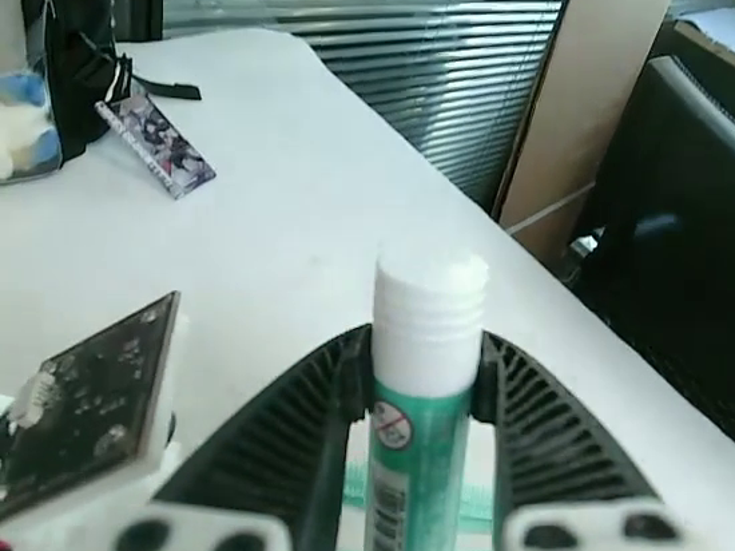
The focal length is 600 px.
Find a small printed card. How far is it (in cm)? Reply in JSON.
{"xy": [135, 117], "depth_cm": 51.7}
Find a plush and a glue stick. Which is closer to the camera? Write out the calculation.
Plush: at (28, 133), depth: about 44.5 cm
Glue stick: at (429, 294), depth: about 11.5 cm
Comparison: 11.5 < 44.5
Answer: glue stick
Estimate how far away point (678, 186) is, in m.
0.585
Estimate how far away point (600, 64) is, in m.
1.230
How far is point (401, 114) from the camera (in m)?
1.080
